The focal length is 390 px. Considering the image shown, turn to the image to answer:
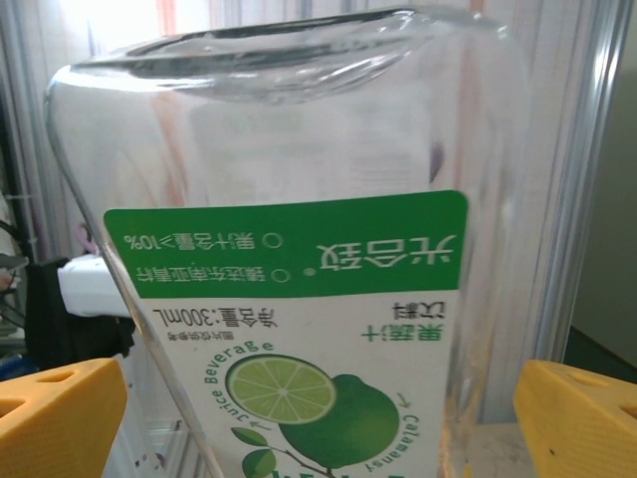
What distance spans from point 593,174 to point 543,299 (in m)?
0.269

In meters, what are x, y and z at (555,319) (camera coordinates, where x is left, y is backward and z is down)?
(-0.507, -0.823, 0.175)

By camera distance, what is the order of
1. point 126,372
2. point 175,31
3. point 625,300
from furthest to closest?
point 625,300 → point 175,31 → point 126,372

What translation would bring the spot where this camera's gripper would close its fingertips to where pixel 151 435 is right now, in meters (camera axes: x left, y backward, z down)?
(0.329, -0.682, 0.363)

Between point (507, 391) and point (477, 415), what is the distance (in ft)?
0.286

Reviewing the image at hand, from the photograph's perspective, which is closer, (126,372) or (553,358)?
(126,372)

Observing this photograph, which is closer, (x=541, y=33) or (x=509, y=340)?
(x=541, y=33)

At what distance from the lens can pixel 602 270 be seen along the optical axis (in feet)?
8.057

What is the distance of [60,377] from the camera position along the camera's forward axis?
0.082 metres

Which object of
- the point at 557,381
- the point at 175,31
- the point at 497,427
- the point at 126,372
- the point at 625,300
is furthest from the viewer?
the point at 625,300

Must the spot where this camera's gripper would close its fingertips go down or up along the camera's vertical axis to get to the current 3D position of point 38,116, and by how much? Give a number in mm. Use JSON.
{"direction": "up", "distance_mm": 233}

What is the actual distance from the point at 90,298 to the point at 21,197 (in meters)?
0.405

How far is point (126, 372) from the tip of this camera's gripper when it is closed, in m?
0.422

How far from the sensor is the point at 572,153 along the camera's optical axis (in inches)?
29.36

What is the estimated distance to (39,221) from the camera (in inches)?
26.68

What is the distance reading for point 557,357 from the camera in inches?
33.09

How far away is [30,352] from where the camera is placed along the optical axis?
1.322 ft

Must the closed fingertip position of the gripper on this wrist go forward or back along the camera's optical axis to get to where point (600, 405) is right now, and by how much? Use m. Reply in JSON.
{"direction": "back", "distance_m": 0.025}

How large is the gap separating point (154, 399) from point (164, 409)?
31mm

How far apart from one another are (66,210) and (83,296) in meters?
0.388

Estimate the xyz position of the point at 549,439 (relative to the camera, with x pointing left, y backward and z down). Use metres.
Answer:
(-0.049, -0.081, 0.043)

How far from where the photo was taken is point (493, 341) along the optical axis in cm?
84.9

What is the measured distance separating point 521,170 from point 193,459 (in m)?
0.826

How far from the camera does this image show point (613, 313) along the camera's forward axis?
2415 mm

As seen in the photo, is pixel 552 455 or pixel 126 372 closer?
pixel 552 455

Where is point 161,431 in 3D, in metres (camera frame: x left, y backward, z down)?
(0.312, -0.785, 0.393)

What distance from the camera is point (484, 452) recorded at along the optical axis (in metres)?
0.747
